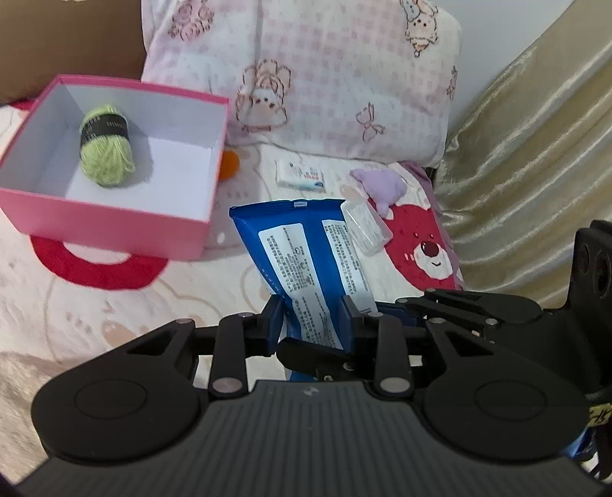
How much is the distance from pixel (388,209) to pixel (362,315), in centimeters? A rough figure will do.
46
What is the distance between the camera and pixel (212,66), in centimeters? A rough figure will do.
37
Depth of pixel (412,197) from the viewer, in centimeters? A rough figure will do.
60
